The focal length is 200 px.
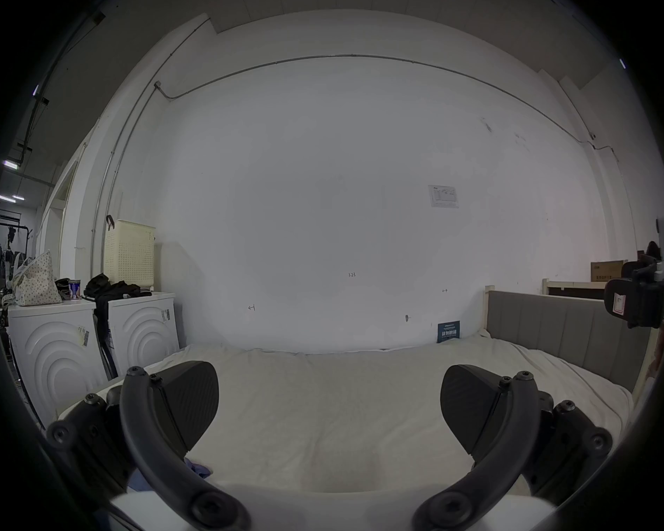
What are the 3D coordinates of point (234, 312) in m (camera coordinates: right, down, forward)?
(-0.586, 0.284, 1.084)

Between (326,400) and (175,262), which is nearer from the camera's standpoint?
(326,400)

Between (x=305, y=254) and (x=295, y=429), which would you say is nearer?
(x=295, y=429)

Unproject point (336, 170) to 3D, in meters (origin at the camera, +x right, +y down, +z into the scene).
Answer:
(0.025, -0.582, 1.129)

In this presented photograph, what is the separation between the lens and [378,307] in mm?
1100

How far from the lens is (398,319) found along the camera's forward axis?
1.09 meters

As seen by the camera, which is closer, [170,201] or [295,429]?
[295,429]

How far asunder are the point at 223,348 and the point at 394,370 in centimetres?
99.2

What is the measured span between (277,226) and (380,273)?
0.65 metres

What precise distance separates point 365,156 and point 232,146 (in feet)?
2.96

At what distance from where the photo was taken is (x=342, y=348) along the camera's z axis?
110.2 cm

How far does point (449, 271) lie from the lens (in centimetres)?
108.9

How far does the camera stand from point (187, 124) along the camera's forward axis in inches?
40.10

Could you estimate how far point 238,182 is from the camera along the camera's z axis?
1.10 m

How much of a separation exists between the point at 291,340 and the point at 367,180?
1.05m

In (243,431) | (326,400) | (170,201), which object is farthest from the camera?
(170,201)

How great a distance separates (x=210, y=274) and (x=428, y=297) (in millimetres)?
1325

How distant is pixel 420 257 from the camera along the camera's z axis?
1099 mm

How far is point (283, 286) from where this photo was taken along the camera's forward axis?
3.641 feet

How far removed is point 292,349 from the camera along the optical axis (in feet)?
3.61

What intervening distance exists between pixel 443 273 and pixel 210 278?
1417mm

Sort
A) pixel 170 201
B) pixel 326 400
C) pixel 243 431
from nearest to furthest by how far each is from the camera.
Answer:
pixel 243 431 < pixel 326 400 < pixel 170 201

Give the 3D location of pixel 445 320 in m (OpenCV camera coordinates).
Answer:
(0.702, 0.340, 1.076)
